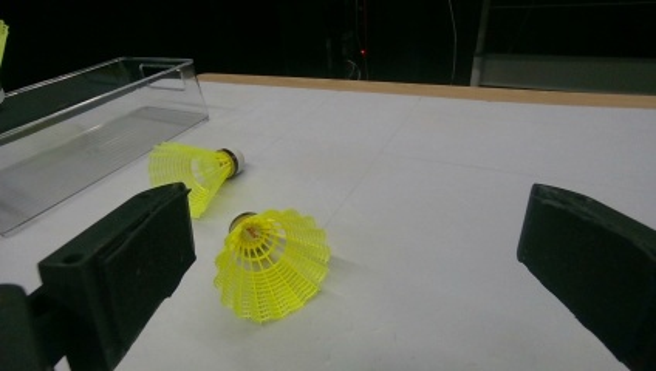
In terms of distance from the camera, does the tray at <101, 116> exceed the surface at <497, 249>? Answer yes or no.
Yes.
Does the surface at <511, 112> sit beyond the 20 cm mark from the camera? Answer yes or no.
Yes.
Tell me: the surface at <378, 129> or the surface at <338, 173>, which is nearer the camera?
The surface at <338, 173>.
